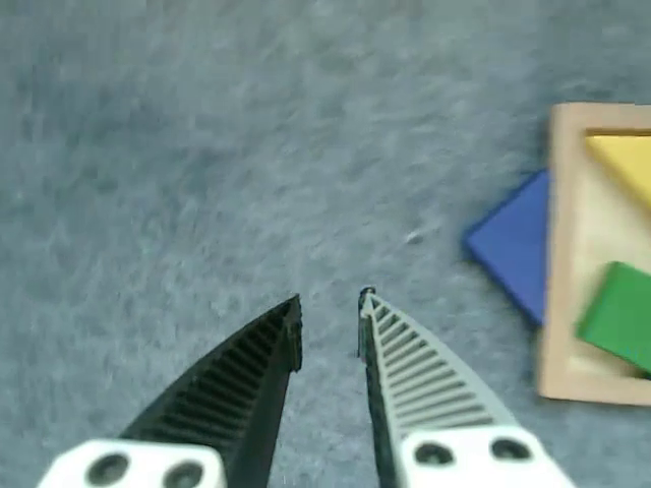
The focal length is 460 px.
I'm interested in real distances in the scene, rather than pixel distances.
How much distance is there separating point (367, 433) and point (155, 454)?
148 millimetres

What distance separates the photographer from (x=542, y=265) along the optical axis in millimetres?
186

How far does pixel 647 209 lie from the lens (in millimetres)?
185

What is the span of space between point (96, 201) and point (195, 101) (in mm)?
66

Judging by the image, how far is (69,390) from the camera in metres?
0.217

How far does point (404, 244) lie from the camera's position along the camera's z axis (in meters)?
0.200

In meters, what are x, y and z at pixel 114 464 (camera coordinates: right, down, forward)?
(-0.034, 0.035, 0.074)

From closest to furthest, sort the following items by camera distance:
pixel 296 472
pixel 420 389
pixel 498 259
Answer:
1. pixel 420 389
2. pixel 498 259
3. pixel 296 472

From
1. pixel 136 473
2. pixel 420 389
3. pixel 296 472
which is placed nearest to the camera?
pixel 136 473

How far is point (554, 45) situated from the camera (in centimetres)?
19.2

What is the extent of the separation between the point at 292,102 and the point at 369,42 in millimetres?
42

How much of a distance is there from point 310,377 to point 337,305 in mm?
35

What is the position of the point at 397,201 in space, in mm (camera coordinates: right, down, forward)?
(31, -19, 199)

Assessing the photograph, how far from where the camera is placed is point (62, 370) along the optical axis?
21.7cm

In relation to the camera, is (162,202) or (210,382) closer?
(210,382)

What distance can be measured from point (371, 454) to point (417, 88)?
16.1cm

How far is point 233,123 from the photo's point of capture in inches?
8.12

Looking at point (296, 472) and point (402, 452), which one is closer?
point (402, 452)

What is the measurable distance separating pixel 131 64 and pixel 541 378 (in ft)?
0.739

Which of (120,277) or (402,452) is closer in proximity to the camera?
(402,452)

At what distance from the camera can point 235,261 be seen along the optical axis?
0.681 ft

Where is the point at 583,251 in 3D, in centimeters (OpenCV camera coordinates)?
(10.5, 0.3, 18.7)

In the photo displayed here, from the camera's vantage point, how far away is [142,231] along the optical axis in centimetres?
21.2
